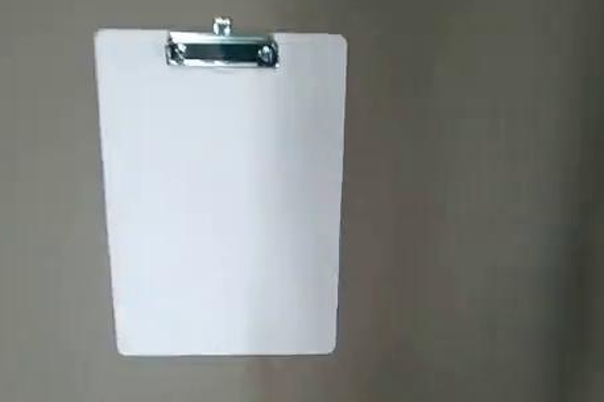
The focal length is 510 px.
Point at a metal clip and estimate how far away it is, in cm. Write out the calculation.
Position in the image: (220, 48)
Edge pixels: (166, 41), (276, 43)
Size in pixels = sqrt((276 - 166)^2 + (43 - 41)^2) = 110 px
Actual size ≈ 9.6 cm
Distance = focal length * actual size / size in pixels = 510 * 9.6 / 110 = 44.5 cm
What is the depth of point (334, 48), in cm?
45.8
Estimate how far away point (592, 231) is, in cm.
51.4
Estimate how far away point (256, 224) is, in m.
0.494
